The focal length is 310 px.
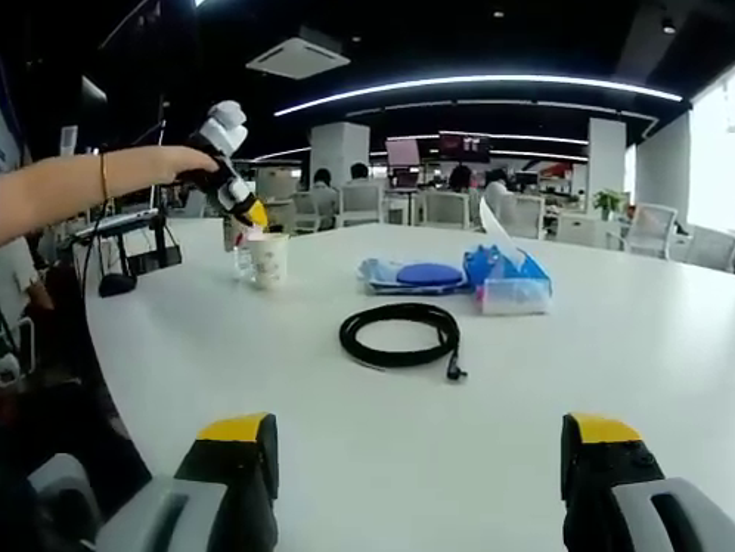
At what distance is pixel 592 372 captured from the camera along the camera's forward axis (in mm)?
231

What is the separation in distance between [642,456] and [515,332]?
291mm

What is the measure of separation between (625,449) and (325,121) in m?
6.360

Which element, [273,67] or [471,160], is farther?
[471,160]

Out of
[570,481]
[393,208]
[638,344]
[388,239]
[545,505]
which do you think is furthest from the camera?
[393,208]

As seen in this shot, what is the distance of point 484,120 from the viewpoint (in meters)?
5.105

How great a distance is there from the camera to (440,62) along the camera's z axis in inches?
143.39

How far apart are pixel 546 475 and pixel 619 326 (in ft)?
0.966

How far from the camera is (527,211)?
2.598 meters

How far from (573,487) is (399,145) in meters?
5.087

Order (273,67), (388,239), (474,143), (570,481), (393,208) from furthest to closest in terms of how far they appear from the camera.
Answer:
1. (393,208)
2. (474,143)
3. (273,67)
4. (388,239)
5. (570,481)

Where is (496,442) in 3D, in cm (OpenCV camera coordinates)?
(8.3, 11.2, 17.4)

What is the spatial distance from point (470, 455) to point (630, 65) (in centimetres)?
498.5

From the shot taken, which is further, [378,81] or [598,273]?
[378,81]

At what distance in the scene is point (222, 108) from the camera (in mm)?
375

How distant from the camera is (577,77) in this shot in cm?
298.0

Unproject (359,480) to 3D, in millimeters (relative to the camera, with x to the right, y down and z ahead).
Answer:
(-9, 119, 154)

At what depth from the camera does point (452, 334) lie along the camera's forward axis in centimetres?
30.7

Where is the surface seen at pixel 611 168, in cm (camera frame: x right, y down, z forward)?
(426.3, -197.2, 405.8)

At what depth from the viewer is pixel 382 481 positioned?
15.3cm

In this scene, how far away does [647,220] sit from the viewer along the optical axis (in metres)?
1.821

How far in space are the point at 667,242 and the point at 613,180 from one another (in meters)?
3.235
